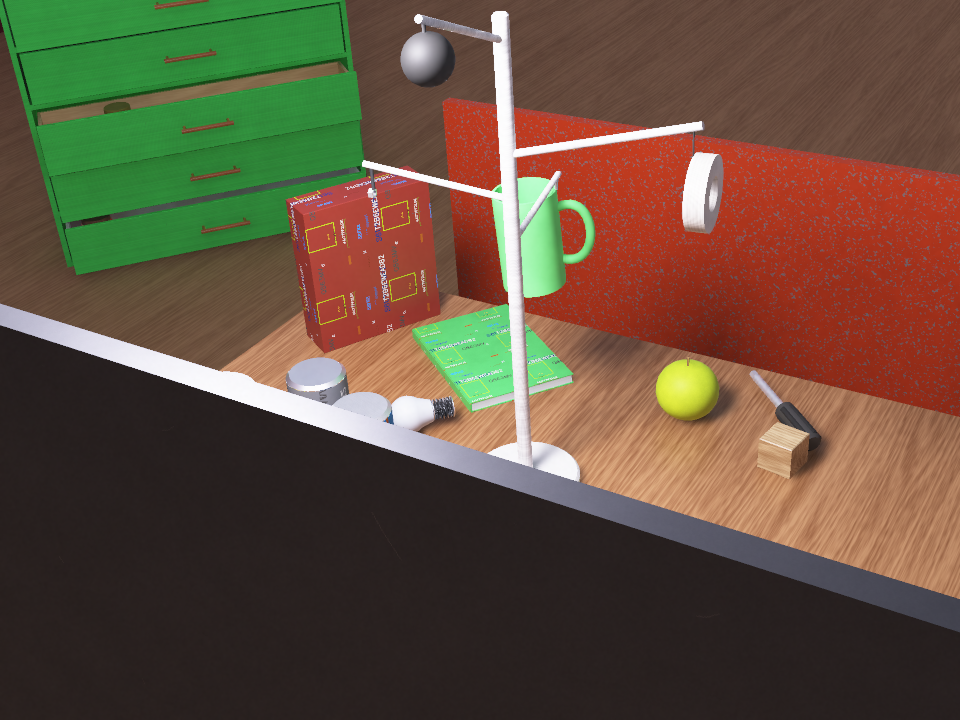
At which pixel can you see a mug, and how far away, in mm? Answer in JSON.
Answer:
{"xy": [541, 237], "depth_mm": 1303}

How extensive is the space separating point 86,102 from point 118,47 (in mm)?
286

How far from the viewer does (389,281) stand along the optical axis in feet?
5.322

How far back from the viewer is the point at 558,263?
133.2 centimetres

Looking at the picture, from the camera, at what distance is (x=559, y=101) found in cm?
416.9

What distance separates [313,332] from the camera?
5.358ft

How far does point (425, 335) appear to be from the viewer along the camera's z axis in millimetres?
1617

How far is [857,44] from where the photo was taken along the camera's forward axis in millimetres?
4465

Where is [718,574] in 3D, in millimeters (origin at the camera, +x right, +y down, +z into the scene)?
(110, 99, 572)

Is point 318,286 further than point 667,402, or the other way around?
point 318,286

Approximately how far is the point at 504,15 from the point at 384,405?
16.56 inches

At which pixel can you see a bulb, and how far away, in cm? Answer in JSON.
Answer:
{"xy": [420, 411], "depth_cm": 143.1}

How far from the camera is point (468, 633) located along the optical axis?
694 mm

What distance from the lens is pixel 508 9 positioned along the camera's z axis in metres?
5.122

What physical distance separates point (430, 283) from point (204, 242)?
5.976 ft

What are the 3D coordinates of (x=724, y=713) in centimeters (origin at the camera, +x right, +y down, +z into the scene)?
(12.1, 17.6, 61.5)

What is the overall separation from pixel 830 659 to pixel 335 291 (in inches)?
43.50

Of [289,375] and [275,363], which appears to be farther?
[275,363]

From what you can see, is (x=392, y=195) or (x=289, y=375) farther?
(x=392, y=195)
